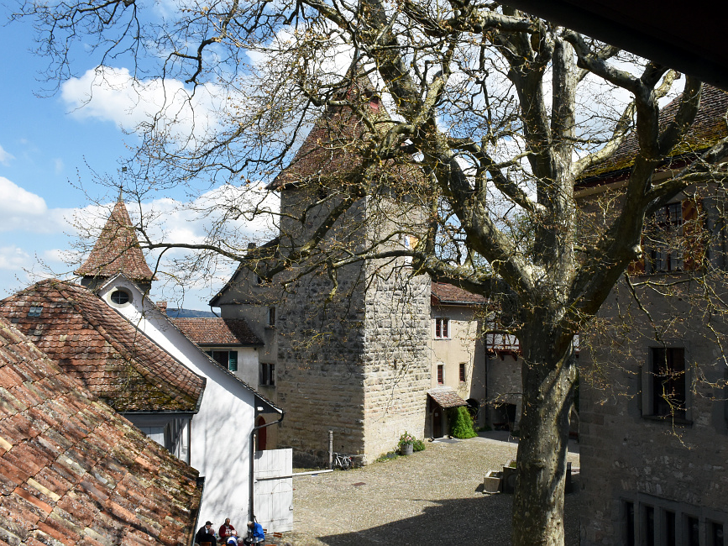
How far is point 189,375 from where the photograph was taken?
1079cm

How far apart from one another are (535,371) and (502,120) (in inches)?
122

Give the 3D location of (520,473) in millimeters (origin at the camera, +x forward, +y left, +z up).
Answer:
(7138, -1869, -2395)

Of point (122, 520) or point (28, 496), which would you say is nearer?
point (28, 496)

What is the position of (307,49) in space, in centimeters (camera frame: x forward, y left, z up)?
(688, 65, 257)

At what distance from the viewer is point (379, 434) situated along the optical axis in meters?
21.4

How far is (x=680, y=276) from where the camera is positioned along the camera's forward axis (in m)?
9.89

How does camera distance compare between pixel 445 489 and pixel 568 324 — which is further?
pixel 445 489

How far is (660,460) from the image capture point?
1002 centimetres

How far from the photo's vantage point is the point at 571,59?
27.0 ft

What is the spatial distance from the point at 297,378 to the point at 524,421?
16071 millimetres

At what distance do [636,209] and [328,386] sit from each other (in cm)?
1644

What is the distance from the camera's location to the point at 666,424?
9998mm

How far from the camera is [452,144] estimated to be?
283 inches

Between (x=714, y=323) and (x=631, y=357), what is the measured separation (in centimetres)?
147

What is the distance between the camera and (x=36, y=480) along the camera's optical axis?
129 inches

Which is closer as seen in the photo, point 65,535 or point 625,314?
point 65,535

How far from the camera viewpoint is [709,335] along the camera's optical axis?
374 inches

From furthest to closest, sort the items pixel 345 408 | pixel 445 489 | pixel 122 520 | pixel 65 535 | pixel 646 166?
pixel 345 408 > pixel 445 489 > pixel 646 166 > pixel 122 520 > pixel 65 535

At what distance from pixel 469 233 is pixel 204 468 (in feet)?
28.2

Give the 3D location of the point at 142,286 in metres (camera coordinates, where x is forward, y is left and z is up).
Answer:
(11.03, 4.09, -0.24)

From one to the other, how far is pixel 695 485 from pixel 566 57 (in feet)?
22.8

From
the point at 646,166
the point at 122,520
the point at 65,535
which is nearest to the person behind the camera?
the point at 65,535
